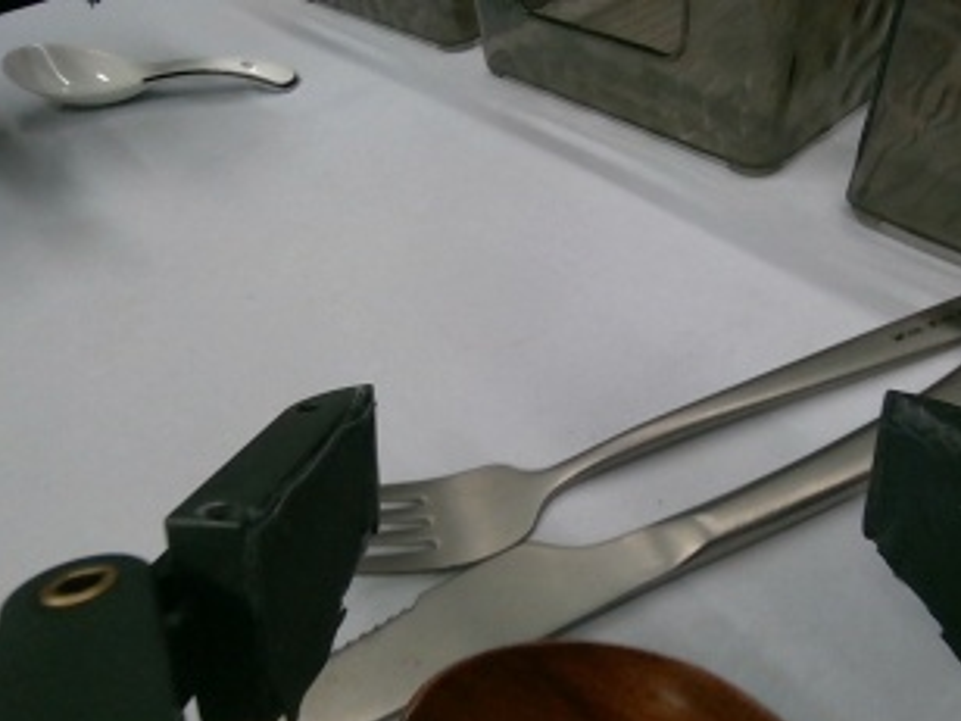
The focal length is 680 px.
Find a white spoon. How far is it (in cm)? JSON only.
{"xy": [95, 70], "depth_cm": 32.4}
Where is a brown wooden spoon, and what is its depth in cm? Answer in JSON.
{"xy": [597, 706], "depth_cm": 11.5}
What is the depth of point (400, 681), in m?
0.13
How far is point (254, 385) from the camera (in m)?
0.19
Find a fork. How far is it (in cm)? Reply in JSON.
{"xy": [638, 447], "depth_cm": 15.6}
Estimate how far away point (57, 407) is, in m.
0.19
